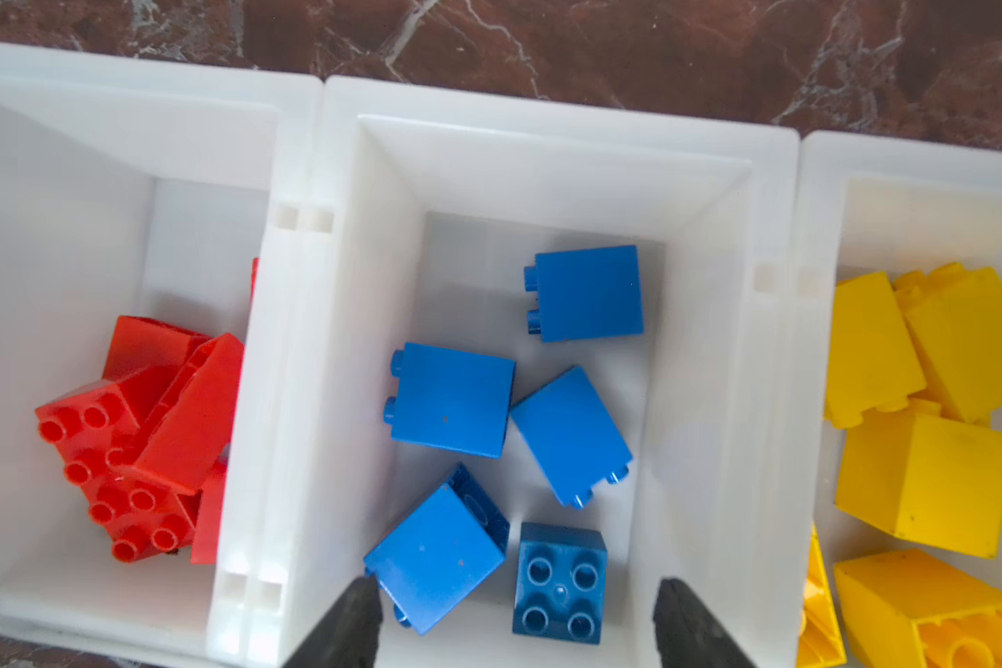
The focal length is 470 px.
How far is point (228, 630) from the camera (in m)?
0.12
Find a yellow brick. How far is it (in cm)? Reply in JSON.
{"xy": [924, 471], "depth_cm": 15.2}
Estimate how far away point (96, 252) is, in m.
0.18
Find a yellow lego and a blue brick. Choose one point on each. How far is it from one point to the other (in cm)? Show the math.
Yellow lego: pixel (938, 636), depth ≈ 14.4 cm
Blue brick: pixel (442, 552), depth ≈ 15.9 cm
Gap in the image plane ≈ 15.6 cm
Depth gap = 15.9 - 14.4 = 1.5 cm
Total distance = √(gap in the image plane² + depth gap²) = √(15.6² + 1.5²) = 15.7 cm
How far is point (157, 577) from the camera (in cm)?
17.5
